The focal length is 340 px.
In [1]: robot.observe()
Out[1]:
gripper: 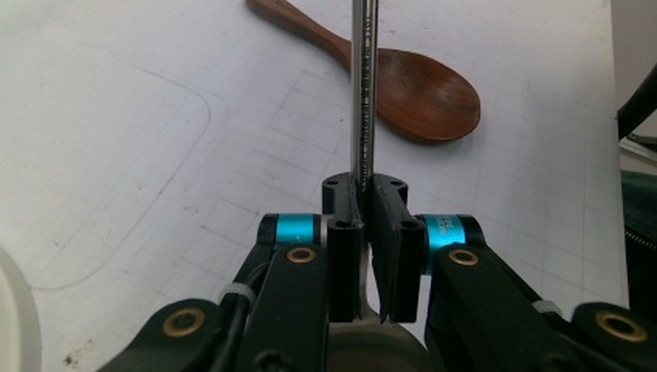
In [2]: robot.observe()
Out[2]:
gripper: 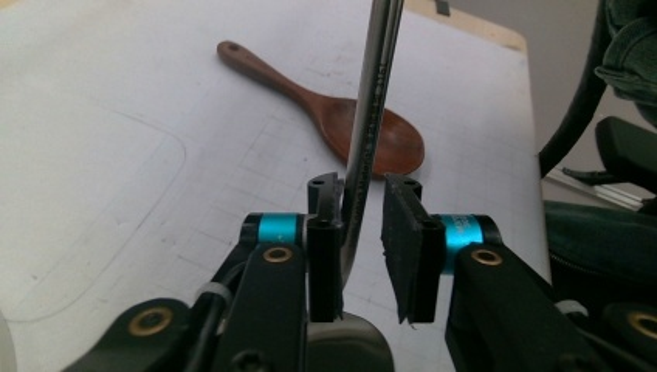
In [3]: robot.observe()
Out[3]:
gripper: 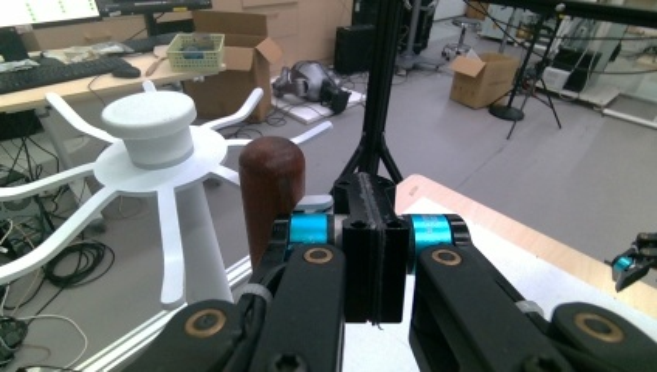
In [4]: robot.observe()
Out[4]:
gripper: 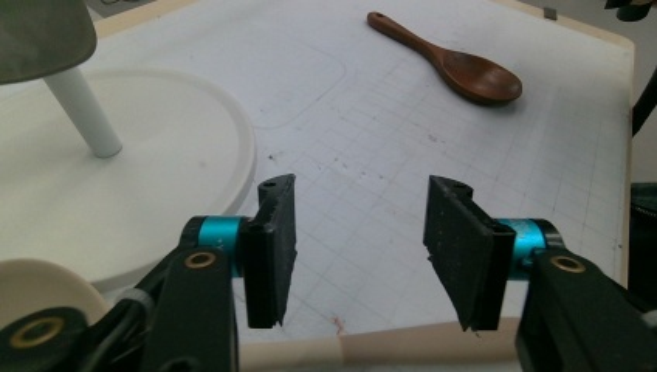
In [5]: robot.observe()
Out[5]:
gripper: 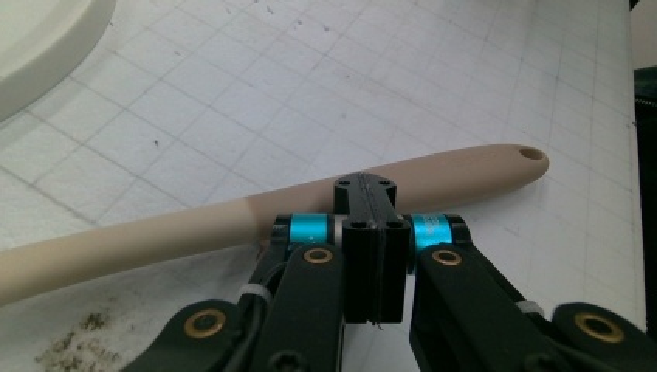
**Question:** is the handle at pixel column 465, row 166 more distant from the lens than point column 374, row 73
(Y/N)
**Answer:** N

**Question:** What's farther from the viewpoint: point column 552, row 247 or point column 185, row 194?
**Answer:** point column 552, row 247

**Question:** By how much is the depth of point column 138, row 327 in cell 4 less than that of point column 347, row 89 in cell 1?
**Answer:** 7.5 inches

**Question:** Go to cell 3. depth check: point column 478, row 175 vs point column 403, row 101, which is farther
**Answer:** point column 403, row 101

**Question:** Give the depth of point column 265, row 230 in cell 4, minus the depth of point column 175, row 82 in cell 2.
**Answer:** -8.4 inches

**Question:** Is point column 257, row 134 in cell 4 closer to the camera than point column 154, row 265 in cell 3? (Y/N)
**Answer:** Y

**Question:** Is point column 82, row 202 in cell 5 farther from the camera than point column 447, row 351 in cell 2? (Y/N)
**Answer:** N

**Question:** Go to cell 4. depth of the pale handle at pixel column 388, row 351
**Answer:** approximately 6.8 inches

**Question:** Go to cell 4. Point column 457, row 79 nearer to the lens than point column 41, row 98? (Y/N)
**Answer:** N

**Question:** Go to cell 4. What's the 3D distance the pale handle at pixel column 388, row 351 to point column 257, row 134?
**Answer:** approximately 7.6 inches

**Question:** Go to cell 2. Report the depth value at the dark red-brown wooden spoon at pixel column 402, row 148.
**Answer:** approximately 10.9 inches

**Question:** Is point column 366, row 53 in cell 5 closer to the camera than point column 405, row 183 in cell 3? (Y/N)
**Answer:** Y

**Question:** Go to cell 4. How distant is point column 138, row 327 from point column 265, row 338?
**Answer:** approximately 5.4 inches

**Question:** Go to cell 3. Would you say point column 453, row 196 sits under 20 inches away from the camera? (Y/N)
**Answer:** N

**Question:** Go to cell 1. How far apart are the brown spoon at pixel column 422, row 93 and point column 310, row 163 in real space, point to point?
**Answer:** approximately 3.9 inches

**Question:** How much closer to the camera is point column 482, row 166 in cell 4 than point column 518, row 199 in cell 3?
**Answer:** 60.9 inches

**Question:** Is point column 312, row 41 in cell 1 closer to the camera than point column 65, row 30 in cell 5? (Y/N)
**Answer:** N

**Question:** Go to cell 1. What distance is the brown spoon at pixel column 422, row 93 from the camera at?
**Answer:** approximately 9.6 inches

